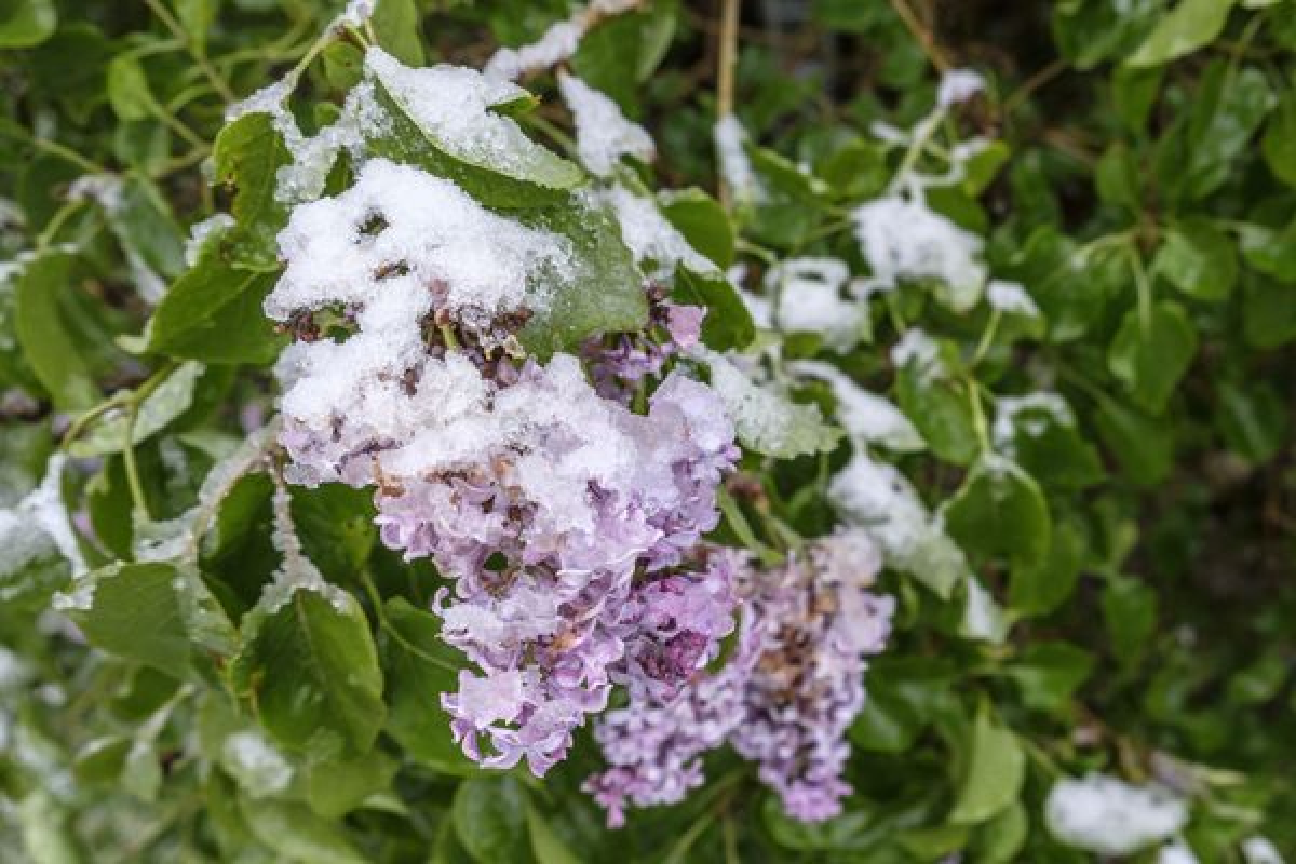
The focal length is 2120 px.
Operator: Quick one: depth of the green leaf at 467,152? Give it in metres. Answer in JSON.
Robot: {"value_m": 0.497}
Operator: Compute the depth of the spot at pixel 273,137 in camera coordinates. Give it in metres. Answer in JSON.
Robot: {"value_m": 0.533}
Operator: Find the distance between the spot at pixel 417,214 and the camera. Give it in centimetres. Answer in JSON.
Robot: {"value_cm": 49.9}
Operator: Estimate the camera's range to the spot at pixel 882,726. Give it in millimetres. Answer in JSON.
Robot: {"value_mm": 742}
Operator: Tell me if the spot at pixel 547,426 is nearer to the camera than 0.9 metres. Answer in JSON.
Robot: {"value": true}
